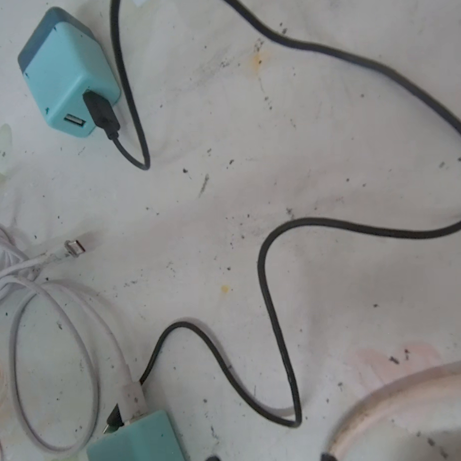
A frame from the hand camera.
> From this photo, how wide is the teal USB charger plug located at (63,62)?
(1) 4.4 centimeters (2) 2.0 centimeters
(1) 4.4 centimeters
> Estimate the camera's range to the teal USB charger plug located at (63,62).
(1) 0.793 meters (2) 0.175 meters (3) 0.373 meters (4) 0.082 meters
(2) 0.175 meters
